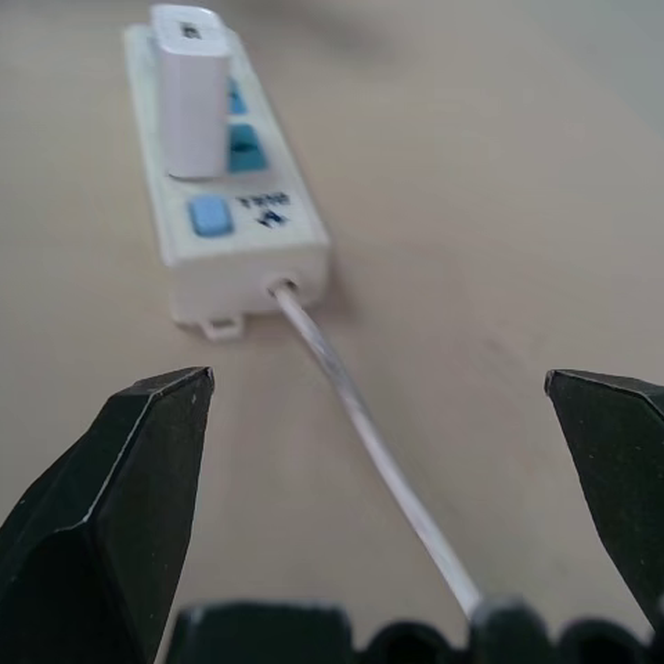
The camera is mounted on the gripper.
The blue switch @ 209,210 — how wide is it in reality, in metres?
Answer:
0.014 metres.
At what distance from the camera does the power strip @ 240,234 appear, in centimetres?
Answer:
20.1 centimetres.
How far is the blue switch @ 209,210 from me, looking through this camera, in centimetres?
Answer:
20.1 centimetres.
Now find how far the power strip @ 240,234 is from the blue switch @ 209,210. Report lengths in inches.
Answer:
0.6 inches.
